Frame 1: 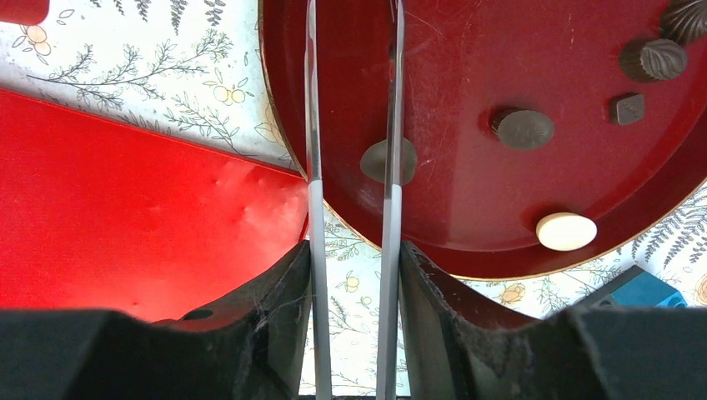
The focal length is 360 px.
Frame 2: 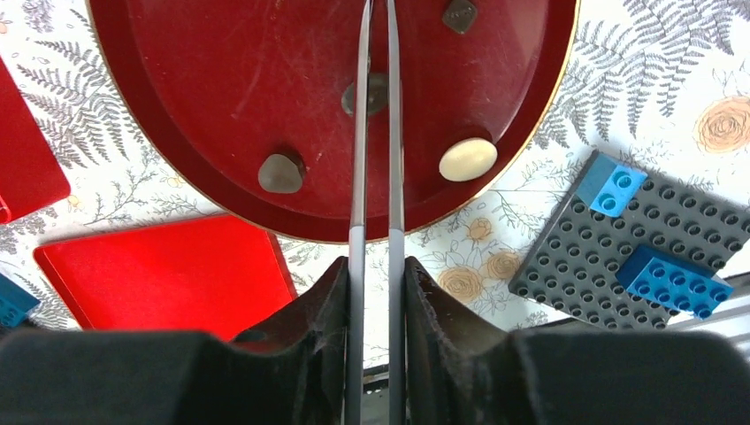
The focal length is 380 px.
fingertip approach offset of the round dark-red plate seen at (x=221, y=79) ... 6.8in.
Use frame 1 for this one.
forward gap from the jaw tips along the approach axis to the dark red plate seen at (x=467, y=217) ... 3.0in.
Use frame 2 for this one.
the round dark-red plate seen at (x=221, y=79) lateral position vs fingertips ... Left by 4.5in.
